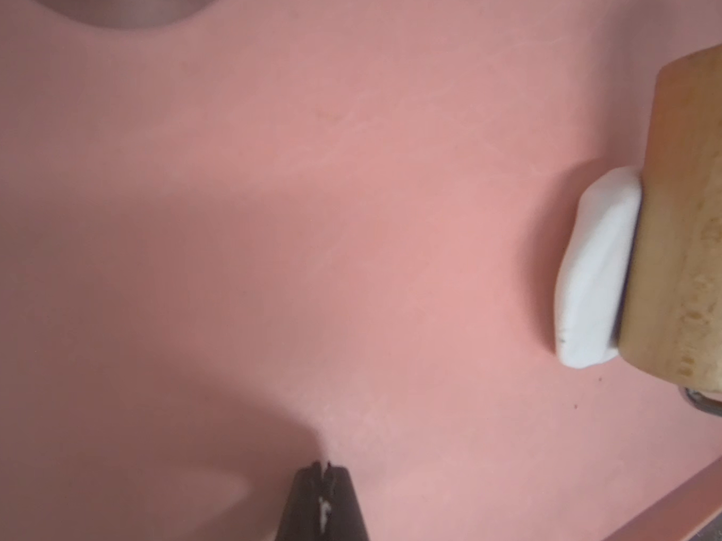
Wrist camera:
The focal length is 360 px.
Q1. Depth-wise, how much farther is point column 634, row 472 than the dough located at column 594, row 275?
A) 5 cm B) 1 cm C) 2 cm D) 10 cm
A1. A

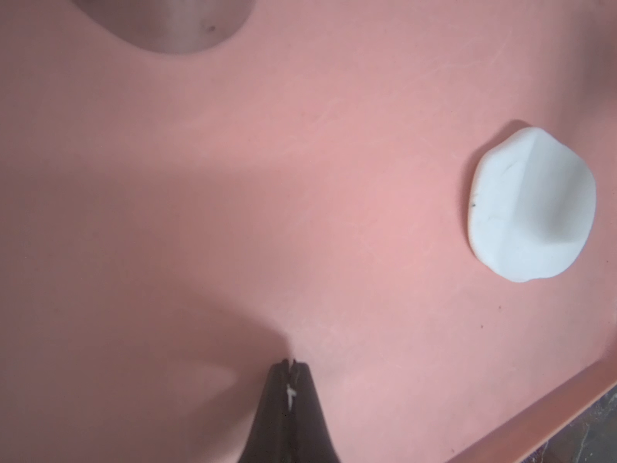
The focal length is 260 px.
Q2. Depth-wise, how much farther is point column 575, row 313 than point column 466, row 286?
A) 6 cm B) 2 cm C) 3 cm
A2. A

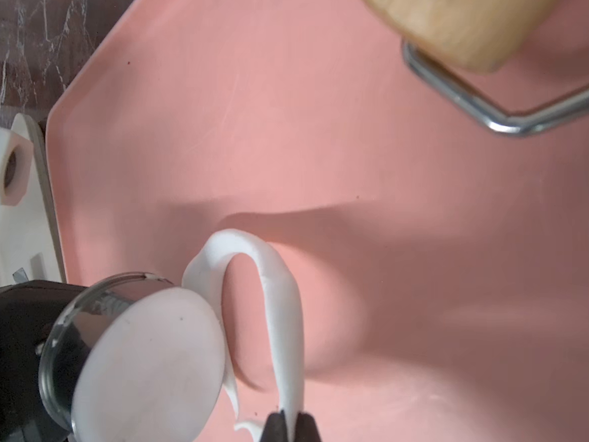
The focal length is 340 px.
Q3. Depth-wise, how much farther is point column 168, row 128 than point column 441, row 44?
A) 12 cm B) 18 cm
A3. A

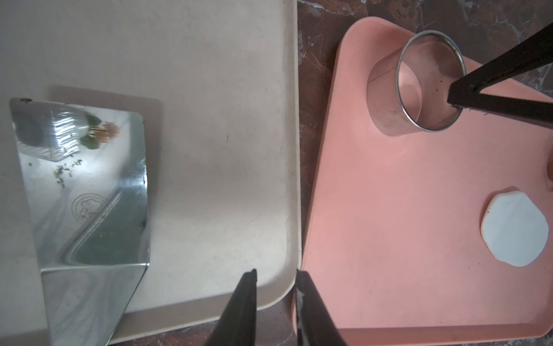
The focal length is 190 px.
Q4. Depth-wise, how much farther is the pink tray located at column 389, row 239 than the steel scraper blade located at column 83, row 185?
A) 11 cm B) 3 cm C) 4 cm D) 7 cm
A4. D

